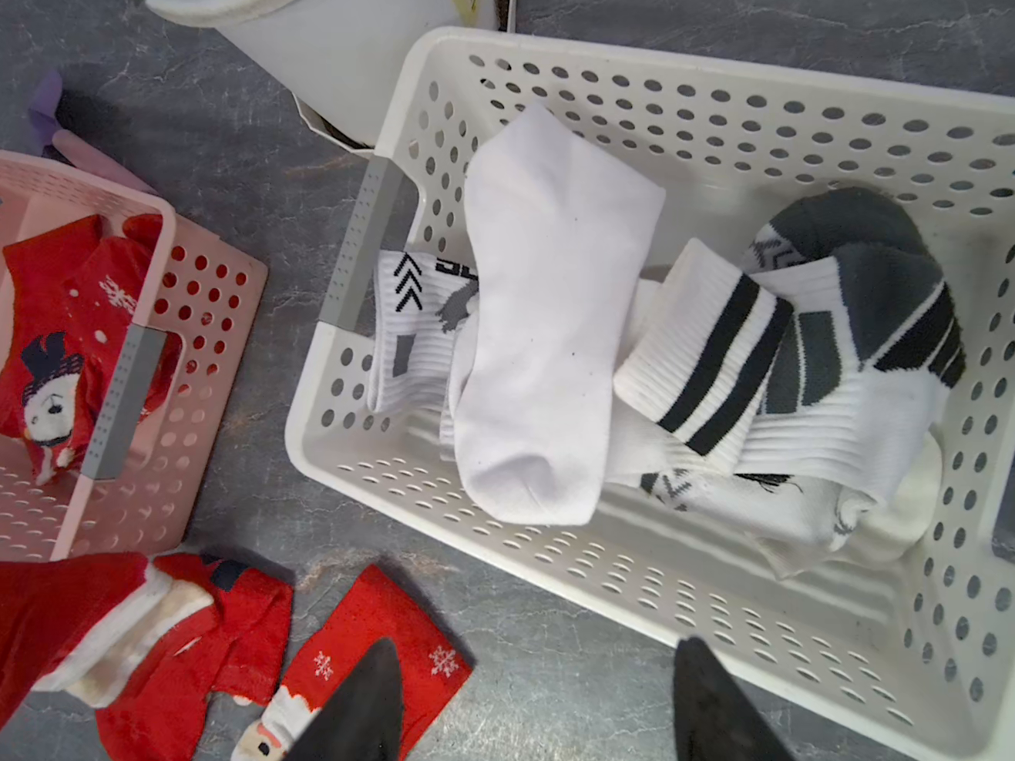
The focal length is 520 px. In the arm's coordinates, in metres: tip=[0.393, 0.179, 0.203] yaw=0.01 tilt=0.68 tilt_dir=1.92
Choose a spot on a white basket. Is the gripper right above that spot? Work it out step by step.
White basket: at (750, 80)
Spot straight below the gripper: (624, 548)
Error right in the image: about 0.060 m
Error up in the image: about 0.177 m
Image right, in the arm's axes = (cos(yaw), sin(yaw)) = (cos(0.01), sin(0.01)) = (1.000, 0.010)
Image up, in the arm's axes = (-sin(yaw), cos(yaw)) = (-0.010, 1.000)
Move = error right * image right + error up * image up = 0.060 * (1.000, 0.010) + 0.177 * (-0.010, 1.000) = (0.058, 0.178) m
Target = tip + move = (0.393, 0.179) + (0.058, 0.178) = (0.451, 0.357) m
Length of the move = sqrt(0.058^2 + 0.178^2) = 0.187 m
Lined up (within 0.02 m)? 0.187 >= 0.02, so no
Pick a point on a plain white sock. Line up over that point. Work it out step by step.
Plain white sock: at (549, 311)
Spot straight below the gripper: (624, 548)
Error right in the image: about -0.026 m
Error up in the image: about 0.099 m
Image right, in the arm's axes = (cos(yaw), sin(yaw)) = (cos(0.01), sin(0.01)) = (1.000, 0.010)
Image up, in the arm's axes = (-sin(yaw), cos(yaw)) = (-0.010, 1.000)
Move = error right * image right + error up * image up = -0.026 * (1.000, 0.010) + 0.099 * (-0.010, 1.000) = (-0.027, 0.099) m
Target = tip + move = (0.393, 0.179) + (-0.027, 0.099) = (0.366, 0.278) m
Length of the move = sqrt((-0.027)^2 + 0.099^2) = 0.103 m
Lined up already (within 0.02 m)? 0.103 >= 0.02, so no
